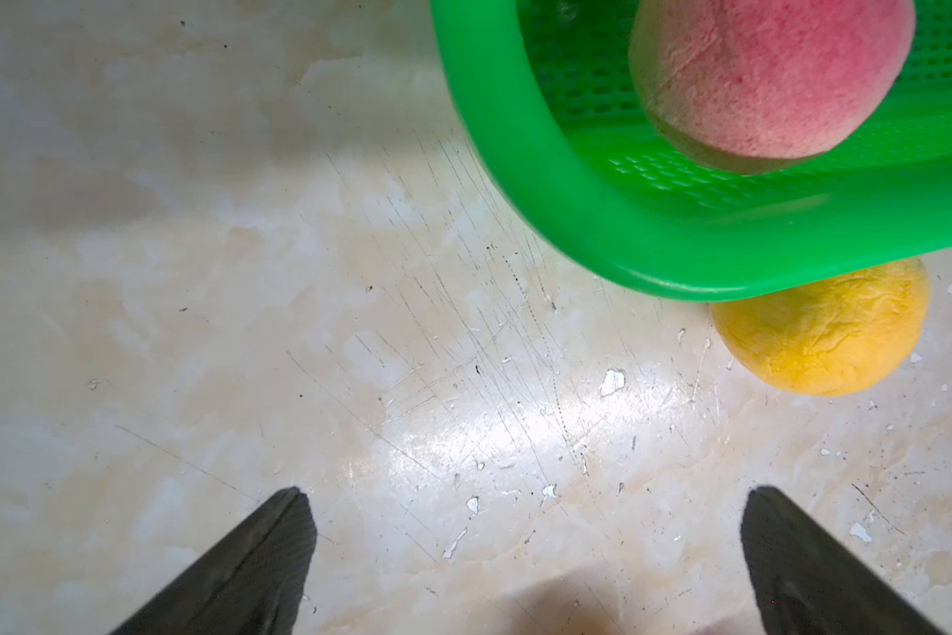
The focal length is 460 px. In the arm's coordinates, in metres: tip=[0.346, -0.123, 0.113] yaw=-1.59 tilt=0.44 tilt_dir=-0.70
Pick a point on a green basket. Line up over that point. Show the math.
Green basket: pixel (643, 215)
Going straight down, the gripper lands at: (450, 357)
Gap right in the picture: about 0.029 m
Gap up in the picture: about 0.058 m
Picture right, in the arm's axes = (cos(yaw), sin(yaw)) = (cos(-1.59), sin(-1.59)) = (-0.019, -1.000)
Picture up, in the arm's axes = (-sin(yaw), cos(yaw)) = (1.000, -0.019)
Move = gap right * picture right + gap up * picture up = 0.029 * (-0.019, -1.000) + 0.058 * (1.000, -0.019) = (0.057, -0.030) m
New position = tip + move = (0.346, -0.123) + (0.057, -0.030) = (0.403, -0.153) m
Length of the move = sqrt(0.057^2 + (-0.030)^2) = 0.064 m
Already lined up (within 0.02 m)? 0.064 >= 0.02, so no
